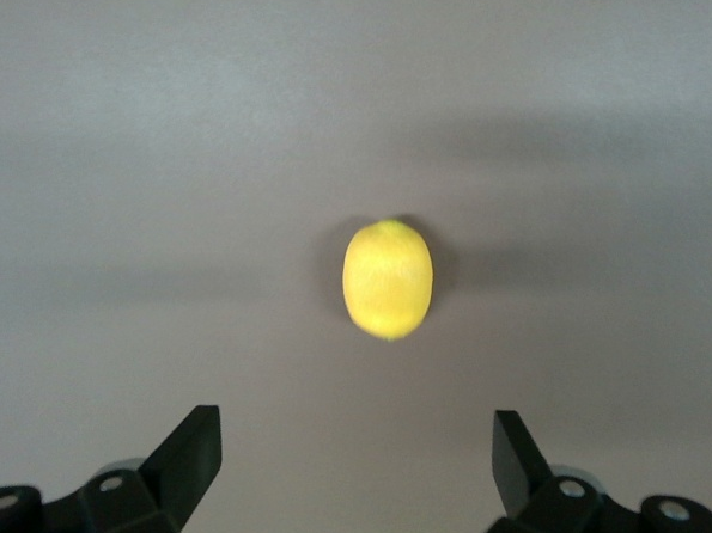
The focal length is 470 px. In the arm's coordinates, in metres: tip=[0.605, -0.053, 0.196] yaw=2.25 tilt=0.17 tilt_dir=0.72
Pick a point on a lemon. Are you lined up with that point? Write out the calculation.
Lemon: at (387, 267)
Where the gripper would land: (369, 298)
Error right in the picture ≈ 0.012 m
Error up in the picture ≈ 0.021 m
Picture right, in the arm's axes = (cos(yaw), sin(yaw)) = (cos(2.25), sin(2.25)) = (-0.628, 0.778)
Picture up, in the arm's axes = (-sin(yaw), cos(yaw)) = (-0.778, -0.628)
Move = error right * picture right + error up * picture up = 0.012 * (-0.628, 0.778) + 0.021 * (-0.778, -0.628) = (-0.024, -0.004) m
Target = tip + move = (0.605, -0.053) + (-0.024, -0.004) = (0.581, -0.057) m
Length of the move = sqrt((-0.024)^2 + (-0.004)^2) = 0.024 m
Lined up (within 0.02 m)? 0.024 >= 0.02, so no
